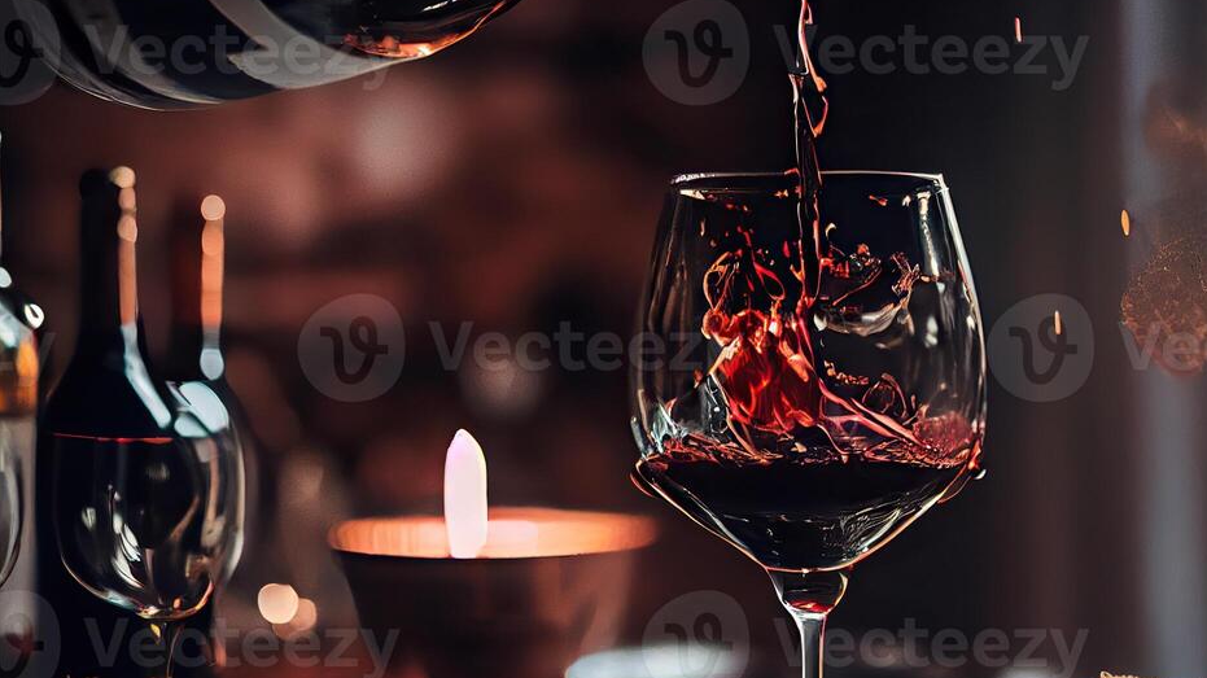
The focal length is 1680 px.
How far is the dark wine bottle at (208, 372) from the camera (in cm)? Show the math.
Edge pixels: (185, 197), (228, 583)
Real size ≈ 20.6 cm
Size in the image = √((228 − 185)² + (583 − 197)²) = 388 px
Distance = focal length × real size ÷ size in the image = 1680 × 20.6 ÷ 388 = 89.2 cm
